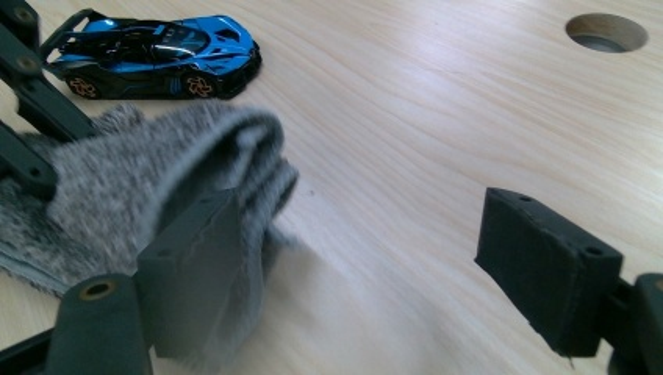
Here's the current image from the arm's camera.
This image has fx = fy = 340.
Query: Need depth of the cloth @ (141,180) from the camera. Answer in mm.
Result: 122 millimeters
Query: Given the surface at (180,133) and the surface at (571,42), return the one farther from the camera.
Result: the surface at (571,42)
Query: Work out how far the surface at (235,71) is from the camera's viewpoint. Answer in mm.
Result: 230 millimeters
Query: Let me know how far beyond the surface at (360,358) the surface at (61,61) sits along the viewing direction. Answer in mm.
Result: 98 millimeters
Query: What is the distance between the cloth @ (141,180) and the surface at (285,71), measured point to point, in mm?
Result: 154 millimeters
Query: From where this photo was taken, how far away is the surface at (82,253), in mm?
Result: 130 millimeters
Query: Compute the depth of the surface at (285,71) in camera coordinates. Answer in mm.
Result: 248 millimeters
